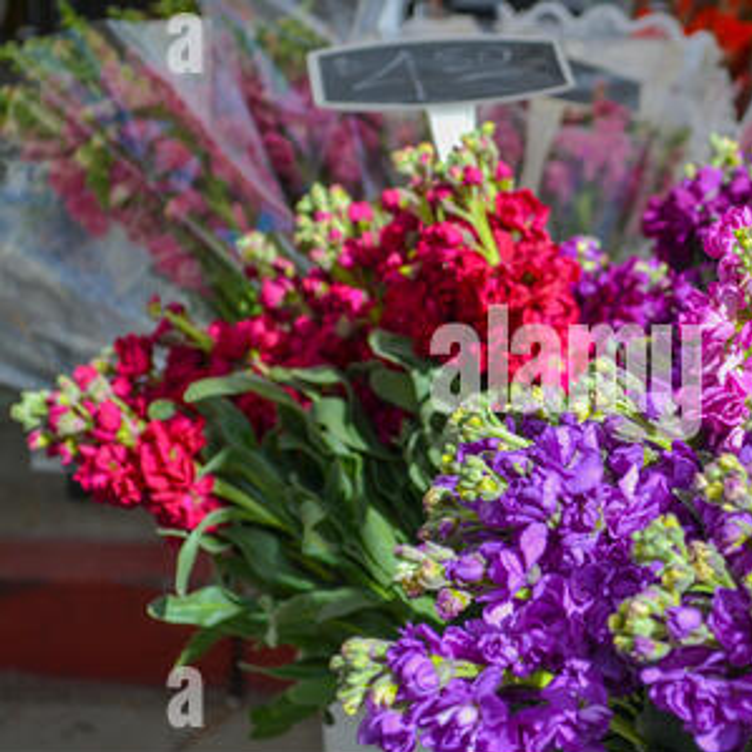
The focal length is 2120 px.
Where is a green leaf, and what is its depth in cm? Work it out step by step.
Location: (240, 388)
Edge pixels: (189, 386), (298, 403)
Apparent size = √((298 - 189)² + (403 - 386)²) = 110 px
True size ≈ 5.7 cm
Distance = focal length × true size / apparent size = 2120 × 5.7 / 110 = 109.9 cm
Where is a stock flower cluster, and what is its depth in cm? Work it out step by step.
Location: (308, 323)
Edge pixels: (51, 453), (534, 202)
Apparent size = √((534 - 51)² + (453 - 202)²) = 544 px
True size ≈ 28.7 cm
Distance = focal length × true size / apparent size = 2120 × 28.7 / 544 = 111.8 cm
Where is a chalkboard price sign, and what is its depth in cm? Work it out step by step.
Location: (438, 71)
Edge pixels: (313, 79), (567, 66)
Apparent size = √((567 - 313)² + (79 - 66)²) = 254 px
True size ≈ 14.6 cm
Distance = focal length × true size / apparent size = 2120 × 14.6 / 254 = 121.9 cm
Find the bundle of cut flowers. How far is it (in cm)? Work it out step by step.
Location: (308, 406)
Edge pixels: (157, 612), (499, 164)
Apparent size = √((499 - 157)² + (612 - 164)²) = 564 px
True size ≈ 29.9 cm
Distance = focal length × true size / apparent size = 2120 × 29.9 / 564 = 112.4 cm
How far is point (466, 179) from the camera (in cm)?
106.6
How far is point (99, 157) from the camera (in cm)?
129.9
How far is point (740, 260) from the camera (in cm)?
85.7
